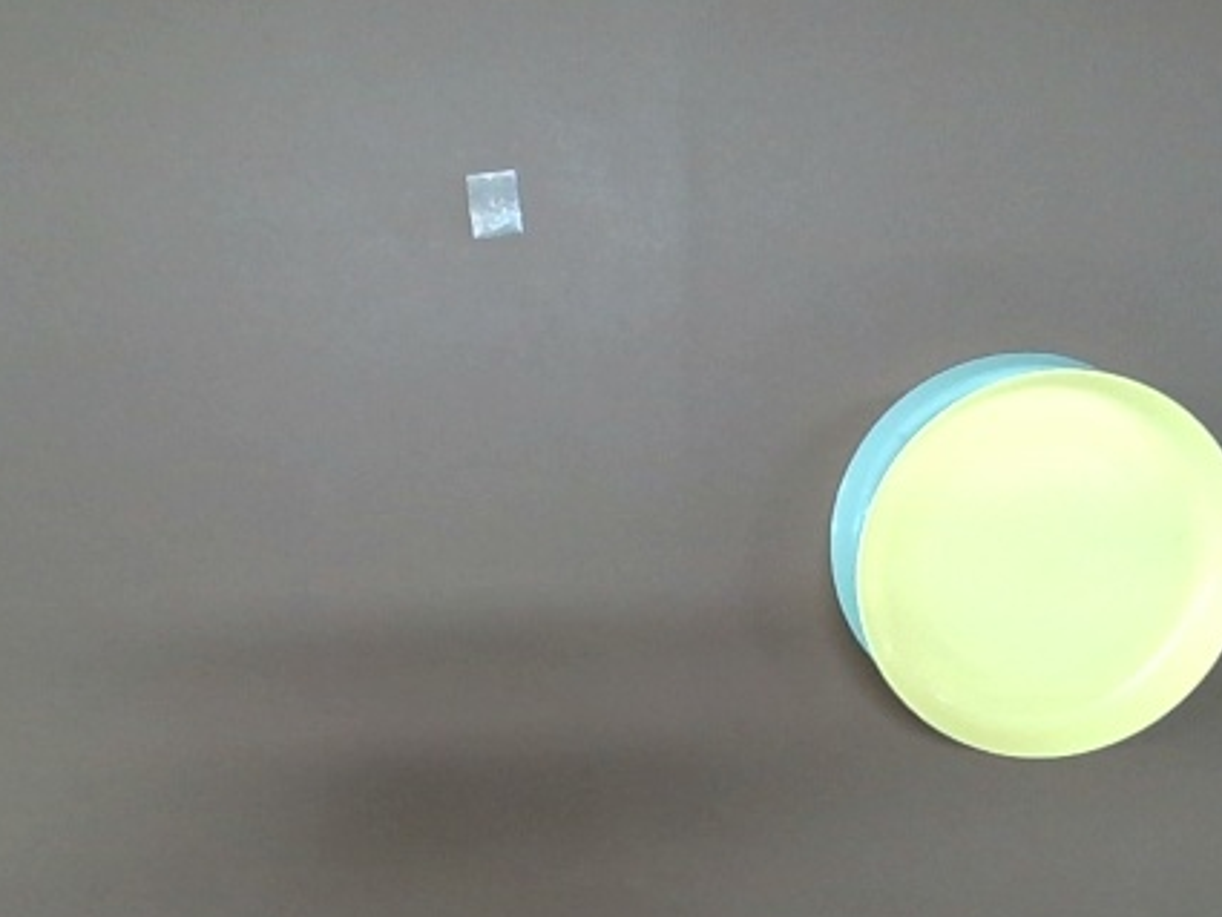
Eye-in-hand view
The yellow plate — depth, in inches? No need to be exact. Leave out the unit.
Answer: 21
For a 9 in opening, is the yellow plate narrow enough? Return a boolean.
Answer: True
